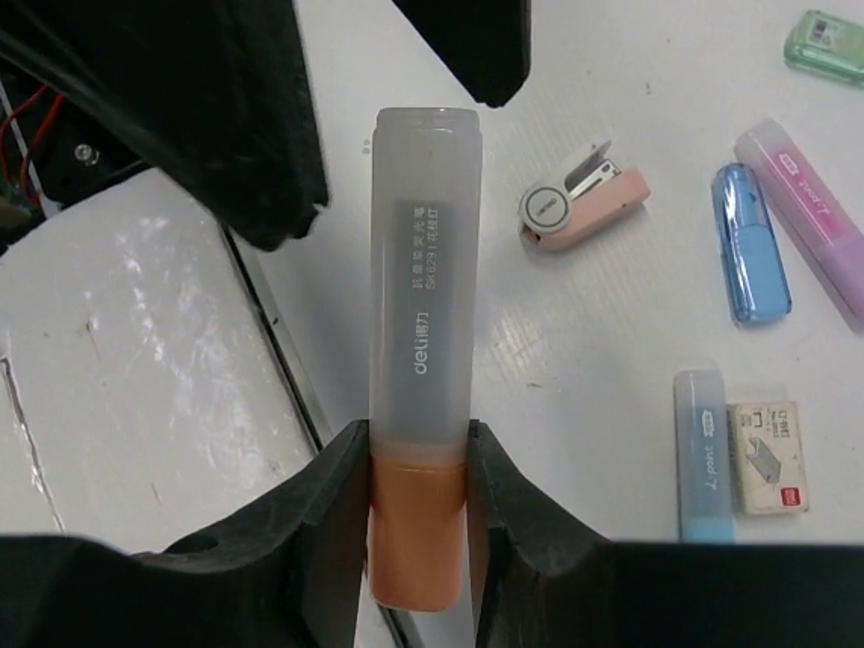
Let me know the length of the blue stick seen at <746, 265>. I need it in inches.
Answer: Approximately 3.4 inches.
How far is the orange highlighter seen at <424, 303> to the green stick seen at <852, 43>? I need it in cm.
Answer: My estimate is 32.6 centimeters.
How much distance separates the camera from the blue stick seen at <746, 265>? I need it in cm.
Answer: Looks like 30.0 centimeters.
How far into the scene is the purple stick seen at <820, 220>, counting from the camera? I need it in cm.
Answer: About 29.7 centimeters from the camera.
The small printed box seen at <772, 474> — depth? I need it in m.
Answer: About 0.283 meters.
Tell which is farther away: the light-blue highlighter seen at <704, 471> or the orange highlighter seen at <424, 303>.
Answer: That would be the light-blue highlighter.
